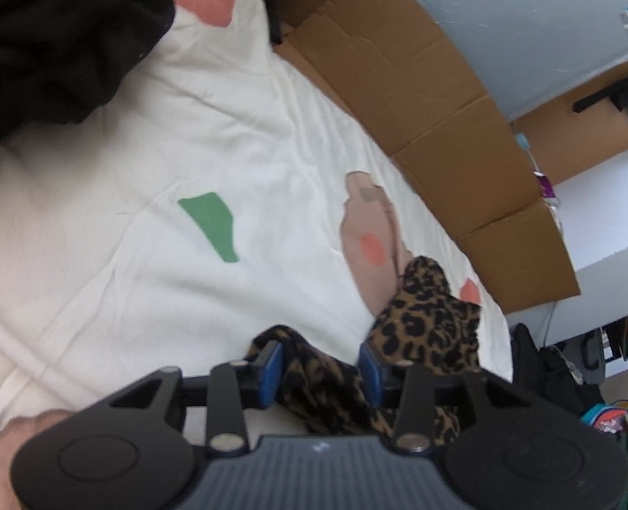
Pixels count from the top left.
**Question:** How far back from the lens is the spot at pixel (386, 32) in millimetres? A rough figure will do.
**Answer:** 394

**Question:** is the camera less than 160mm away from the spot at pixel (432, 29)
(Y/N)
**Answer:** N.

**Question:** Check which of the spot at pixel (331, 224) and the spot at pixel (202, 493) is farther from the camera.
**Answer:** spot at pixel (331, 224)

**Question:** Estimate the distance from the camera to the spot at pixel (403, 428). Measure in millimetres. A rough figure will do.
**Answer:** 61

